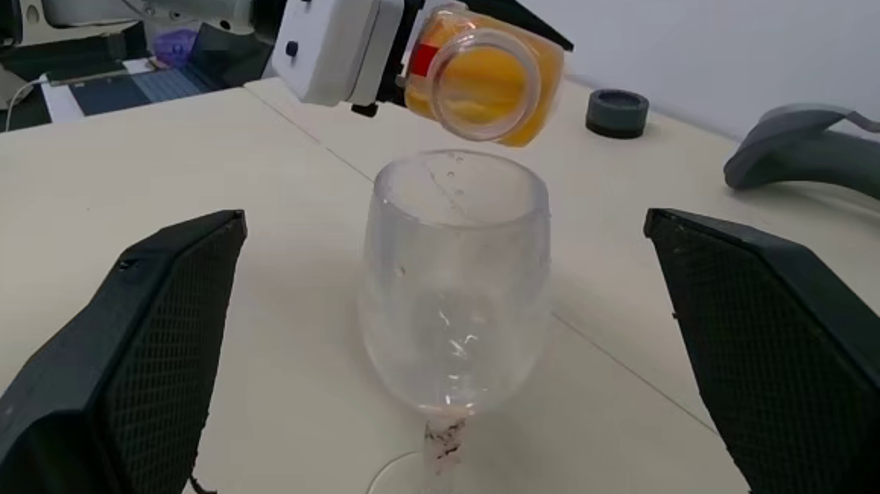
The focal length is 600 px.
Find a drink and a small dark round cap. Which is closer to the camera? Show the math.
Drink: at (482, 87), depth: about 22.0 cm
Small dark round cap: at (616, 114), depth: about 64.3 cm
Comparison: 22.0 < 64.3
Closer: drink
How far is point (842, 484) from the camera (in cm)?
6.3
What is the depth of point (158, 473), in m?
0.067
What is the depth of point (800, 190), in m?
0.555
